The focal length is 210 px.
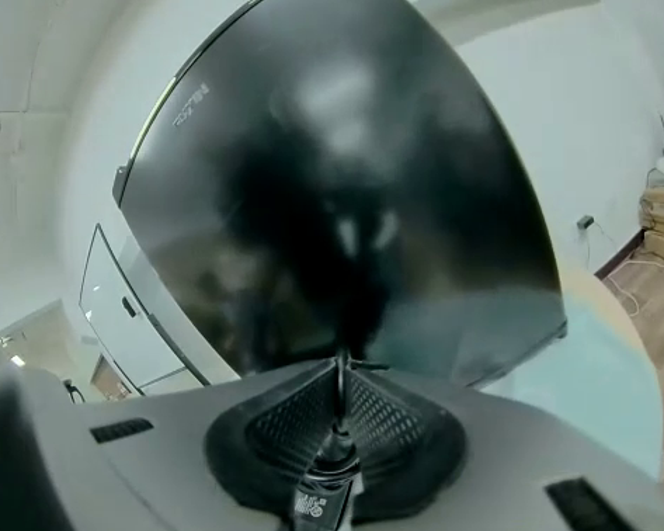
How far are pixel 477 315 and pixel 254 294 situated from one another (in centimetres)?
20.8

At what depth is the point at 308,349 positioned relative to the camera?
0.695 feet

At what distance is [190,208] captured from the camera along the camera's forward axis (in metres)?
0.181

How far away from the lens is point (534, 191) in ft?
0.386

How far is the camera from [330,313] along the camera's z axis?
0.189m

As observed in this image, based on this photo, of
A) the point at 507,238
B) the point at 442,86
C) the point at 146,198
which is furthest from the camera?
the point at 146,198

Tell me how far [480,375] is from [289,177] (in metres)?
0.270

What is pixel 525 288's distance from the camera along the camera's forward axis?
0.475 feet

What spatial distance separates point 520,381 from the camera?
16.7cm

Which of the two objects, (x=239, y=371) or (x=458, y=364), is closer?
(x=458, y=364)

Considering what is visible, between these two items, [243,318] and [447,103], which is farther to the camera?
[243,318]

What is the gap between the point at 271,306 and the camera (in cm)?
20.2

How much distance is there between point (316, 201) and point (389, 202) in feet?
0.177

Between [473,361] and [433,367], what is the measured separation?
4.3 cm

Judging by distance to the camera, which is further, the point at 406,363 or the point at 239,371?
the point at 239,371

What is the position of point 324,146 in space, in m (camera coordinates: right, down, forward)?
(-0.006, -0.085, 0.138)

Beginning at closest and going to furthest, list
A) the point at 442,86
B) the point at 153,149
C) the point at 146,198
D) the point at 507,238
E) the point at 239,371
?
the point at 442,86 < the point at 507,238 < the point at 153,149 < the point at 146,198 < the point at 239,371

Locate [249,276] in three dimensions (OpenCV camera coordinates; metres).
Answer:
(-0.078, 0.010, 0.193)

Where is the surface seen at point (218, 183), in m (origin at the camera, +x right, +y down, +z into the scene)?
(-0.099, -0.070, 0.164)

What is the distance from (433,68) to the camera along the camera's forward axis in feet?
0.340

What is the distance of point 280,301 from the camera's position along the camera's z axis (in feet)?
0.644

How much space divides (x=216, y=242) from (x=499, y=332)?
0.924ft

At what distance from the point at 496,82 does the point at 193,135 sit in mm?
274
